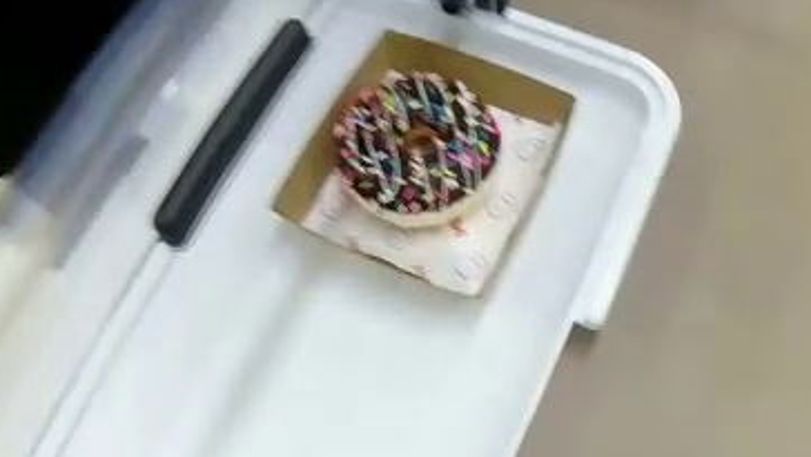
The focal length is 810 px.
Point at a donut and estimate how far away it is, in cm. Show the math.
Pixel: (417, 141)
Opposite edges: (362, 203), (471, 94)
Size in pixels = √((471 − 362)² + (203 − 94)²) = 154 px
Real size ≈ 8.8 cm
Depth = focal length × real size / size in pixels = 810 × 8.8 / 154 = 46.3 cm
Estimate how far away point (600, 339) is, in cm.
44.1
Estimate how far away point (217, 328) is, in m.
0.438
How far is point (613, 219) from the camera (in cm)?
44.1
